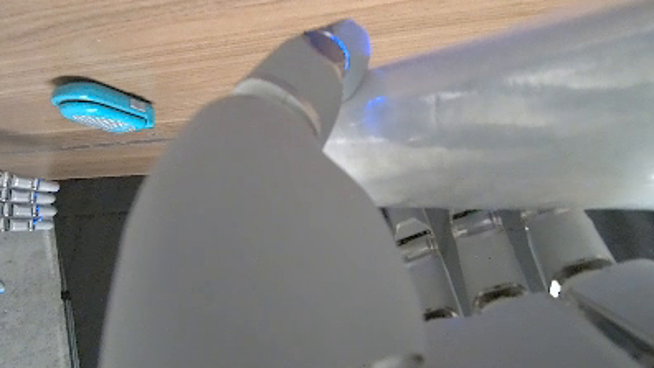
The computer mouse at (103,108) is less than 30 cm from camera, true?

no

Report the depth value at the spot at (56,264). [centimetres]

108.7 cm

How much more distant than the spot at (205,18) is the spot at (70,334), in centimetres?

81.0 cm

What's the length of the vector from the computer mouse at (103,108) to the spot at (512,2), in centimetres?

36.5 cm

